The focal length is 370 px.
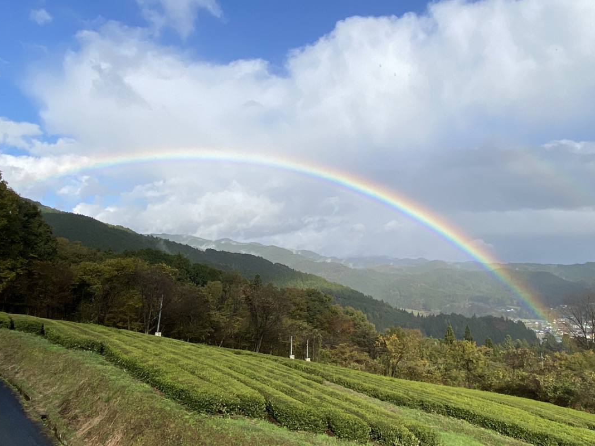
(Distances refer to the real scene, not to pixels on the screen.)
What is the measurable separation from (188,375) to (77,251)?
67.2 m

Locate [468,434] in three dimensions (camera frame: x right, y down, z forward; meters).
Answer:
(7.34, 9.06, 15.73)

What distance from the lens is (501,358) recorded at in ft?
206

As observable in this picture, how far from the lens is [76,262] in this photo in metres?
59.3

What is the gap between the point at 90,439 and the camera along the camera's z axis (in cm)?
1102

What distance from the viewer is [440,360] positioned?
55807 mm

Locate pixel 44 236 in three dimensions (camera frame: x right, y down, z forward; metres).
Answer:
(-31.88, 1.68, 46.69)

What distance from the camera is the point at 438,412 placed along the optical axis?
18.9 m

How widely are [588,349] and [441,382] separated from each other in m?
26.1

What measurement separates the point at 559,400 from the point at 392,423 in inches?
1254

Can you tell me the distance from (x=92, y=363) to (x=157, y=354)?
3042 mm

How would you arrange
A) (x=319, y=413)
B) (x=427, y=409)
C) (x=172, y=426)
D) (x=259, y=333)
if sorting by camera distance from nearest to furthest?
(x=172, y=426)
(x=319, y=413)
(x=427, y=409)
(x=259, y=333)

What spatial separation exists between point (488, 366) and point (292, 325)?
96.1ft

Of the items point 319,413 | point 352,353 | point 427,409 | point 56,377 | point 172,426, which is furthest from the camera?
point 352,353

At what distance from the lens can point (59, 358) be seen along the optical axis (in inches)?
667

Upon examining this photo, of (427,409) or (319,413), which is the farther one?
(427,409)

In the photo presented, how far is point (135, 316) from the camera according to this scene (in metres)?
47.4

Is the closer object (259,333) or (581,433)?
(581,433)

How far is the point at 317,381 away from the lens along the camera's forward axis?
2208cm

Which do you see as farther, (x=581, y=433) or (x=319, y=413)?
(x=581, y=433)

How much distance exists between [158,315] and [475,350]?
43.0 m

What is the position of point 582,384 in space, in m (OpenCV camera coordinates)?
(24.33, 13.85, 31.25)

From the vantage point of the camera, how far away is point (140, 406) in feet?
37.7
